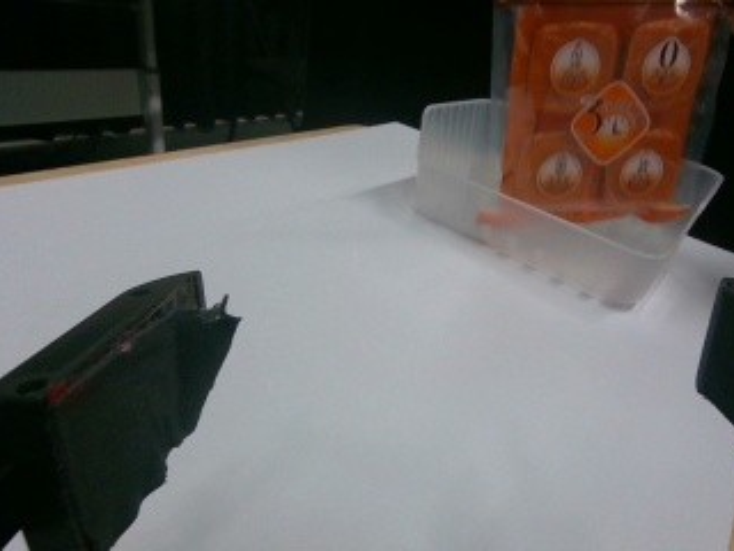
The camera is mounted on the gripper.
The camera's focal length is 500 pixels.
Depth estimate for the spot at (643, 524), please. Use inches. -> Approximately 8.4in.
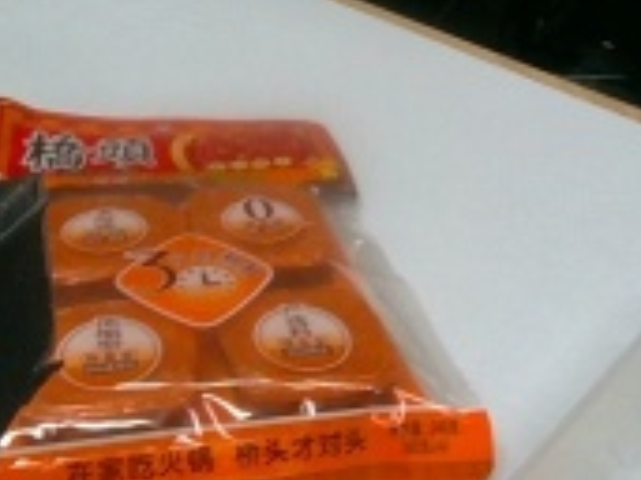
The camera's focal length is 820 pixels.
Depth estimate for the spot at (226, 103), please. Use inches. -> Approximately 19.8in.
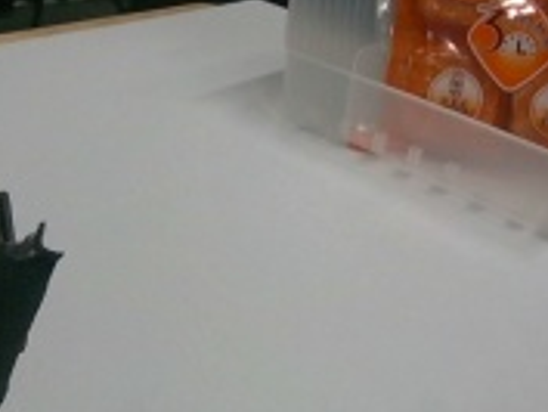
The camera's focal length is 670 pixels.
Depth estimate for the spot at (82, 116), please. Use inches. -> Approximately 16.7in.
